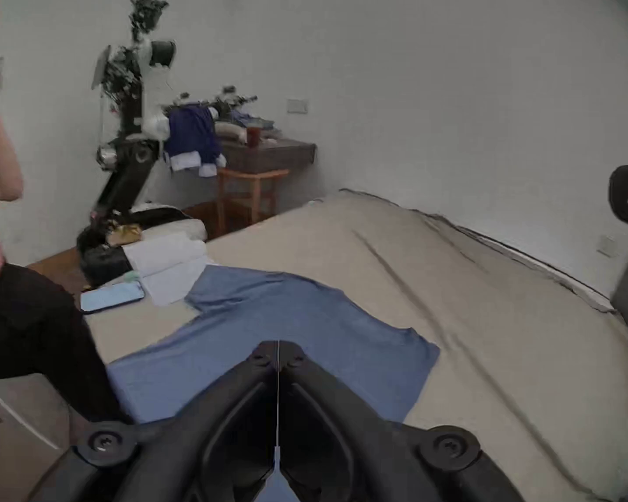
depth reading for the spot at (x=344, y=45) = 46.4 inches.
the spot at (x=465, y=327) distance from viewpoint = 22.3 inches.
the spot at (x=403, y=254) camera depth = 34.5 inches.
